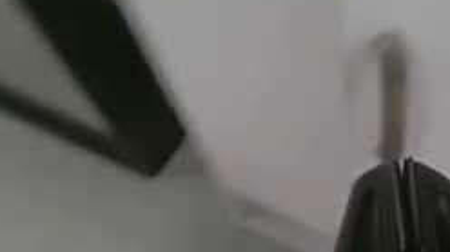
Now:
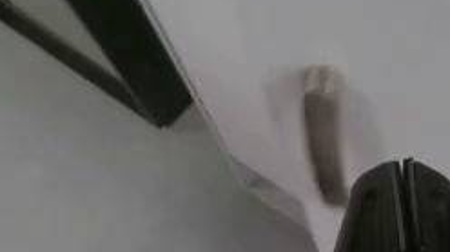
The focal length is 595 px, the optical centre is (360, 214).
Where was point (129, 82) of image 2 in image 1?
[122, 132]
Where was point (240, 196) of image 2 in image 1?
[235, 229]
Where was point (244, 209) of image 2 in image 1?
[240, 241]
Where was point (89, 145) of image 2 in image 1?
[82, 204]
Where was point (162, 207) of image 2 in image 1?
[161, 250]
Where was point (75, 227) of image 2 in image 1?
out of view
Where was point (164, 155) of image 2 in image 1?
[156, 202]
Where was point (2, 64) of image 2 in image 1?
out of view
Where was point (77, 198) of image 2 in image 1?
out of view
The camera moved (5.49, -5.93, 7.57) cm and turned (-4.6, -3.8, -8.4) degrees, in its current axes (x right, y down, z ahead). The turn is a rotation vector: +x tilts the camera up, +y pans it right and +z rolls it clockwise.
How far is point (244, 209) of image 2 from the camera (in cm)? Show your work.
Match in image 1: (240, 241)
Lens distortion: small
Corrected for the turn = (240, 241) rotated by (4.6, 3.8, 8.4) degrees = (281, 179)
Parallax in x = 281 - 244 = 37 px
Pixels from centre = 281 - 360 = -79 px
Depth = (focal length × move right - pixels from centre × move ahead) / parallax = (595 × 5.49 - (-79) × 7.57) / 37 = (3266.55 - (-598.03)) / 37 = 3864.58 / 37 = 104.4 cm
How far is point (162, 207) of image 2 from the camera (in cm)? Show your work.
Match in image 1: (161, 250)
Lens distortion: small
Corrected for the turn = (161, 250) rotated by (4.6, 3.8, 8.4) degrees = (204, 176)
Parallax in x = 204 - 162 = 42 px
Pixels from centre = 204 - 360 = -156 px
Depth = (focal length × move right - pixels from centre × move ahead) / parallax = (595 × 5.49 - (-156) × 7.57) / 42 = (3266.55 - (-1180.92)) / 42 = 4447.47 / 42 = 105.9 cm
